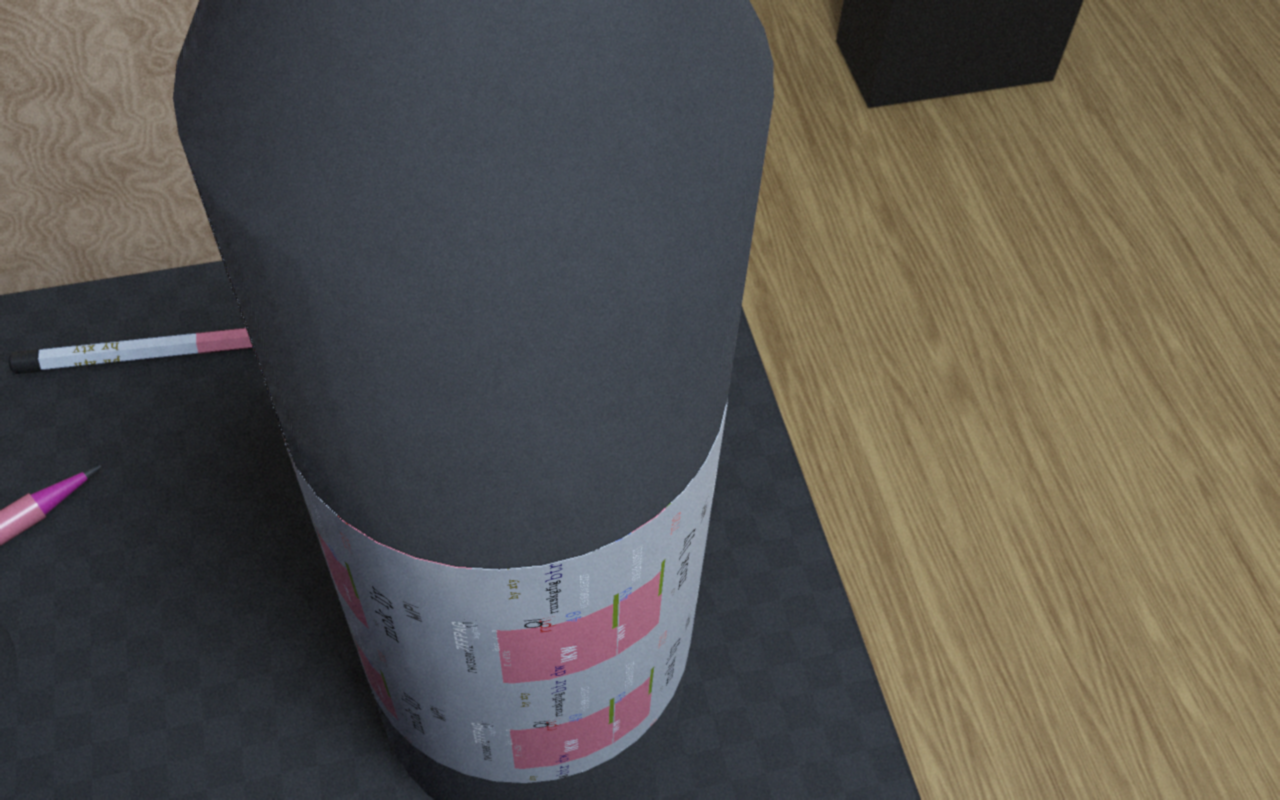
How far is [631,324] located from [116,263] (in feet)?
2.612

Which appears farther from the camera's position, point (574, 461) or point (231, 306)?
point (231, 306)

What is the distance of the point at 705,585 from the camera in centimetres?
40.6

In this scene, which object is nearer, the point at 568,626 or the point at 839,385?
the point at 568,626

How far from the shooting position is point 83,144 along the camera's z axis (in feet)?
2.649

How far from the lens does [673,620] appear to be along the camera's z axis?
0.295 meters

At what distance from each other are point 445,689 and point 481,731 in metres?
0.022

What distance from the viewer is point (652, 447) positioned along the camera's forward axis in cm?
22.0

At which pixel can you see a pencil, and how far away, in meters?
(128,351), 0.441 meters

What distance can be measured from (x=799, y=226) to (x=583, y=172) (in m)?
1.282

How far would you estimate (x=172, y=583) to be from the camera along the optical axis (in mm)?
400

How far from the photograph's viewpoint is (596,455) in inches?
8.30

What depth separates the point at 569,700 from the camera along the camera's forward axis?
29.0cm

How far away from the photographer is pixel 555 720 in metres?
0.297

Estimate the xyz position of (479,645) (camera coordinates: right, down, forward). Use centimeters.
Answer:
(-3.2, 4.9, 26.2)

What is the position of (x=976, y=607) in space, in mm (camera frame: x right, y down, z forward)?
(300, 185, 1175)

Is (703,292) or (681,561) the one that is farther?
(681,561)
